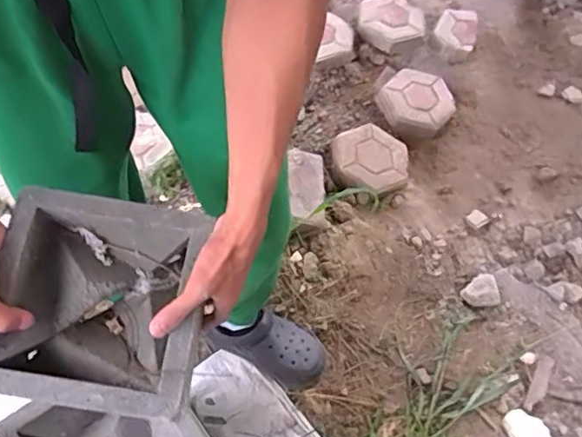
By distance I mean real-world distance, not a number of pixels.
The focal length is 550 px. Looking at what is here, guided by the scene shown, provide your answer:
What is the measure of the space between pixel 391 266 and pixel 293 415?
43.2 cm

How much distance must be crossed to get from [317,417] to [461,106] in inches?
39.33

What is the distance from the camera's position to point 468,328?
1283mm

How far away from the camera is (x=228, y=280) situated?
20.86 inches

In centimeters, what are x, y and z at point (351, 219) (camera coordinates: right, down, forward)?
(14.8, 0.3, 136.0)

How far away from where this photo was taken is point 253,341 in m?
1.070

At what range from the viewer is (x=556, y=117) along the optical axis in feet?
5.435

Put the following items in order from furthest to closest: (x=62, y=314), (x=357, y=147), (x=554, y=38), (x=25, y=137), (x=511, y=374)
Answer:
(x=554, y=38)
(x=357, y=147)
(x=511, y=374)
(x=25, y=137)
(x=62, y=314)

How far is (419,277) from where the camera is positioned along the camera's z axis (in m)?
1.351

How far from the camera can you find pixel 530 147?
160.1cm

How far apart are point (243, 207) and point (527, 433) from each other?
3.143 ft

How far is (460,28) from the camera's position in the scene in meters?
1.691

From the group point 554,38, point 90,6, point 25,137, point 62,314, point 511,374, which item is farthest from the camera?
point 554,38

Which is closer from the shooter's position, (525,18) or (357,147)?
(357,147)

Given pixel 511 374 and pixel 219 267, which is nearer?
pixel 219 267

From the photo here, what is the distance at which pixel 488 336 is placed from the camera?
1.281 metres

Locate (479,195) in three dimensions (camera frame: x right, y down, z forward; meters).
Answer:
(0.505, -0.063, 1.509)

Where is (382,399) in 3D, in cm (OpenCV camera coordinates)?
(18.8, 37.2, 113.8)

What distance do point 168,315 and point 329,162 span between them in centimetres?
99.9

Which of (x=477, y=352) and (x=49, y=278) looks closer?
(x=49, y=278)

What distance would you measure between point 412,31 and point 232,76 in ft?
4.358

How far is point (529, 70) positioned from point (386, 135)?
1.945 ft

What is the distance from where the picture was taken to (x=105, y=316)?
56.2 centimetres
